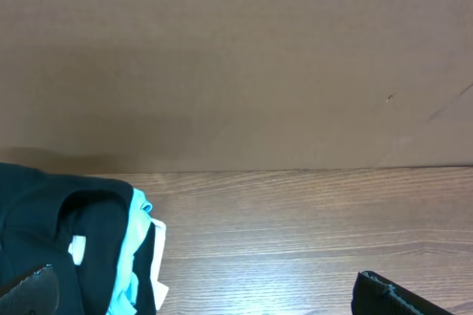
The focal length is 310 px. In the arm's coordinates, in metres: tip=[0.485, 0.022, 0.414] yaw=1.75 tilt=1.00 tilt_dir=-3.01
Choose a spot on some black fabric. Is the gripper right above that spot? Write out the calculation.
Black fabric: at (18, 209)
Spot straight below the gripper: below the picture
Gap right in the picture ≈ -0.186 m
Gap up in the picture ≈ 0.117 m
Picture right, in the arm's axes = (cos(yaw), sin(yaw)) = (cos(1.75), sin(1.75)) = (-0.178, 0.984)
Picture up, in the arm's axes = (-sin(yaw), cos(yaw)) = (-0.984, -0.178)
Move = gap right * picture right + gap up * picture up = -0.186 * (-0.178, 0.984) + 0.117 * (-0.984, -0.178) = (-0.082, -0.204) m
Target = tip + move = (0.485, 0.022) + (-0.082, -0.204) = (0.403, -0.182) m
Distance to move = sqrt((-0.082)^2 + (-0.204)^2) = 0.220 m
Lined up (within 0.02 m)? 0.220 >= 0.02, so no
